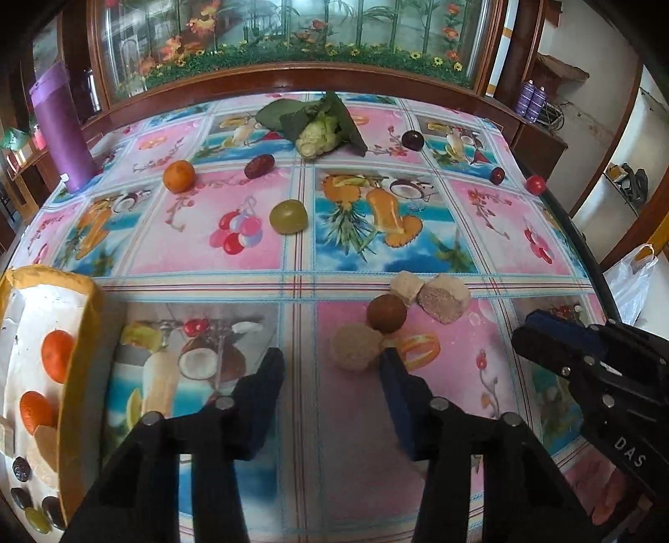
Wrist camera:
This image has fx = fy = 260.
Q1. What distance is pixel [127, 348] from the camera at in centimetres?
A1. about 12.1cm

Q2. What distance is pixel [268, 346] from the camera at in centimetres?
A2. about 13.3cm

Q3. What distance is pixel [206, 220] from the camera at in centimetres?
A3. about 18.1cm

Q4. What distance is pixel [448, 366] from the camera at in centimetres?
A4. about 13.2cm

